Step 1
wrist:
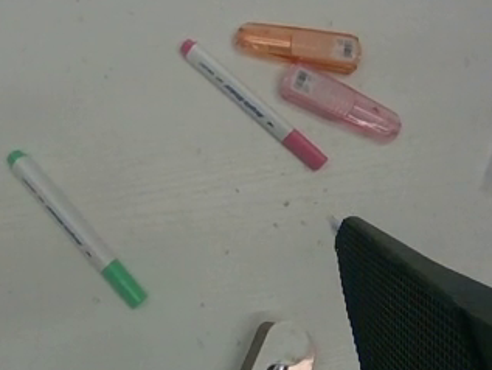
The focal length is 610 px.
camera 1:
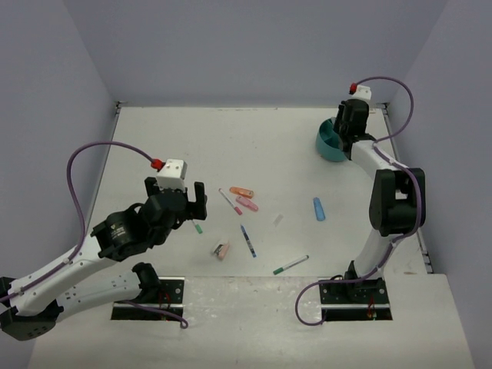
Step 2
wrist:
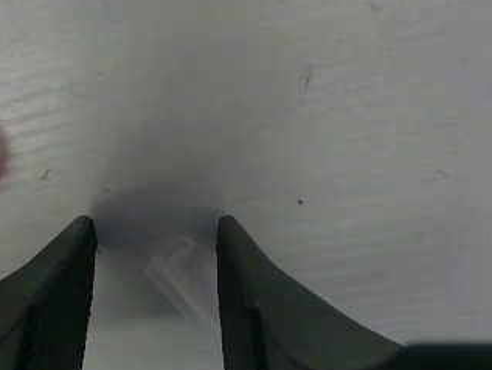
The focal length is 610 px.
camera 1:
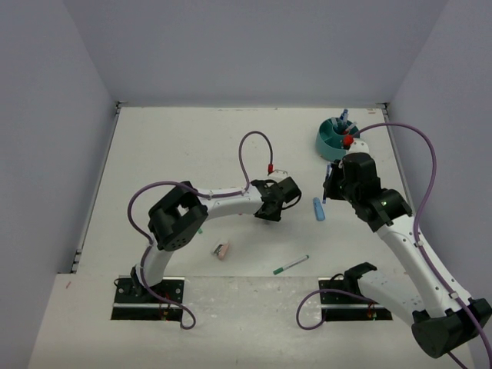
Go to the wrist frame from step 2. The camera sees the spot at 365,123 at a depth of 14.4 centimetres.
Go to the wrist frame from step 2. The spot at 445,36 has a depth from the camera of 13.7 centimetres.
